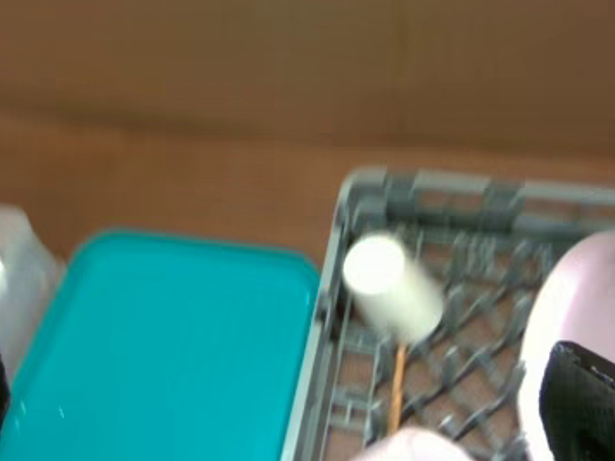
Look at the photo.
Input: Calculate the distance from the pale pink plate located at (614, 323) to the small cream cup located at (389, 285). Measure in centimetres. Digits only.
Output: 16.6
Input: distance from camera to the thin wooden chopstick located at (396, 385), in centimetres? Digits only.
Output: 50.0
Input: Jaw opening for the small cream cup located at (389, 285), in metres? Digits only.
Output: 0.070
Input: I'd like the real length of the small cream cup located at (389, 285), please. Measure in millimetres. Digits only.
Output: 104
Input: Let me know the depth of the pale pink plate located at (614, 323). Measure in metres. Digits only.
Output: 0.408
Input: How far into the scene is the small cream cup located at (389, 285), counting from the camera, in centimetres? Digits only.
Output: 47.2
